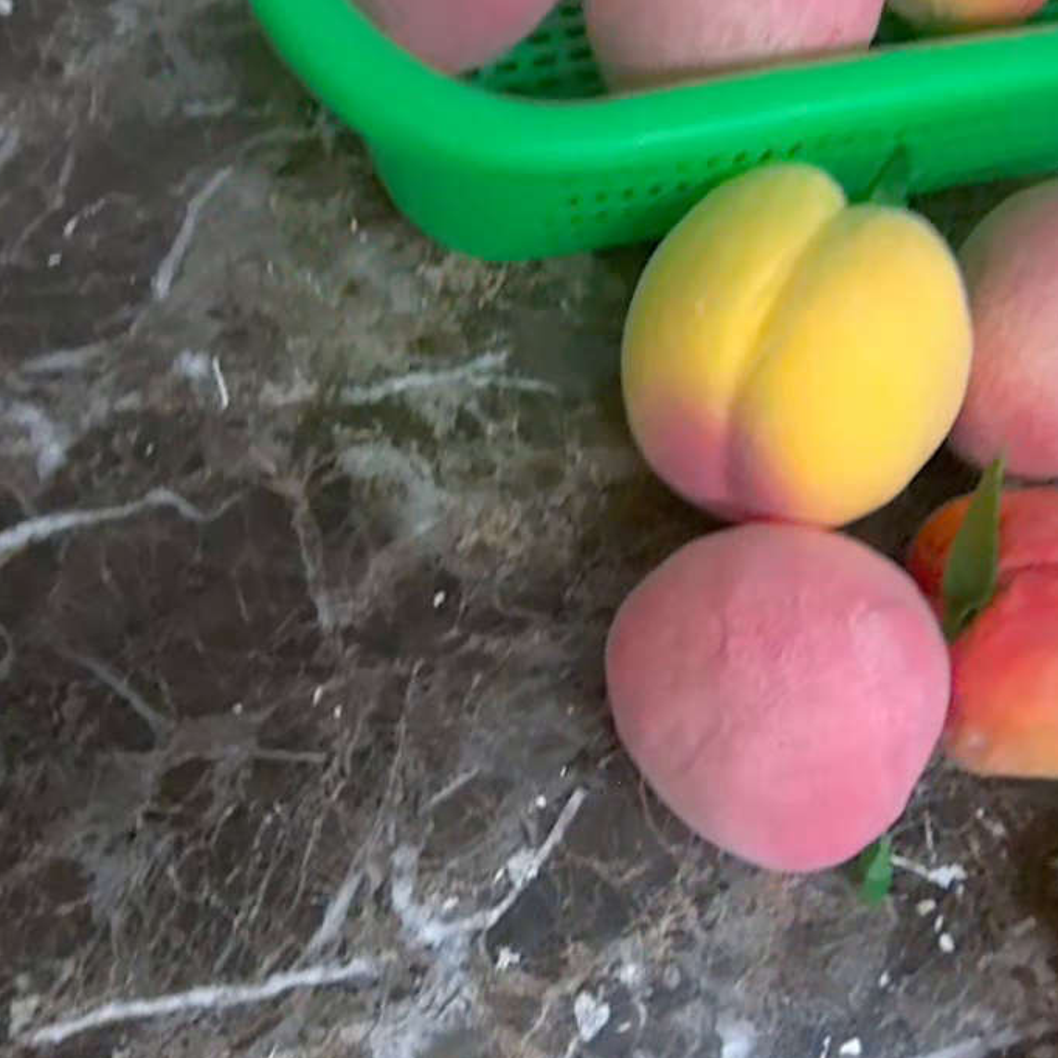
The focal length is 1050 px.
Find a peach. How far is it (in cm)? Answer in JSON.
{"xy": [781, 678], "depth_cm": 22.1}
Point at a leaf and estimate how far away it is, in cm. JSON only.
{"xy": [978, 549], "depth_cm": 24.9}
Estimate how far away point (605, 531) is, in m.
0.29
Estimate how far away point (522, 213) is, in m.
0.26
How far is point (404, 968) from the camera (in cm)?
26.4
